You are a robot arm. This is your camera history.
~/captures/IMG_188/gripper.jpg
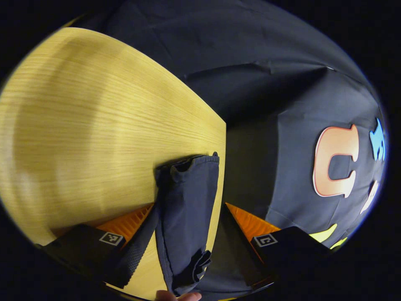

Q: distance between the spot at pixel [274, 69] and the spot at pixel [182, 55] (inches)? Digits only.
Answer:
13.3
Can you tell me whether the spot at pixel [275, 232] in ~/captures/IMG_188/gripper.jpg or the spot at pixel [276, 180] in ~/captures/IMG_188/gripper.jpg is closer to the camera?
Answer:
spot at pixel [275, 232] in ~/captures/IMG_188/gripper.jpg
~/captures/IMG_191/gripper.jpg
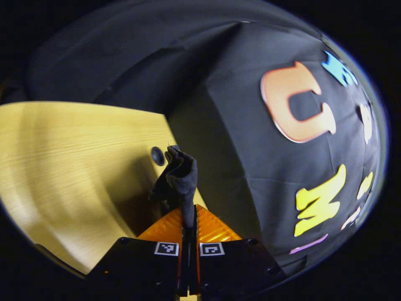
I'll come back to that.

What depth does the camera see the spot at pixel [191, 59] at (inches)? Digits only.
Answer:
14.0
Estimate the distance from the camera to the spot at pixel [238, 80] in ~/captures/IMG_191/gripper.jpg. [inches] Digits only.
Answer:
13.5
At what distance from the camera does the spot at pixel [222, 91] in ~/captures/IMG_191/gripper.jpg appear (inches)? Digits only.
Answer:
14.1
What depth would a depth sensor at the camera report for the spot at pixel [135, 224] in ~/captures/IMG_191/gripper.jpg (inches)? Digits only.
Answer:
5.9
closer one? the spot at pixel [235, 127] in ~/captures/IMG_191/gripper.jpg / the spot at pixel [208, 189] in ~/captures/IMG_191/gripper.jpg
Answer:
spot at pixel [235, 127] in ~/captures/IMG_191/gripper.jpg
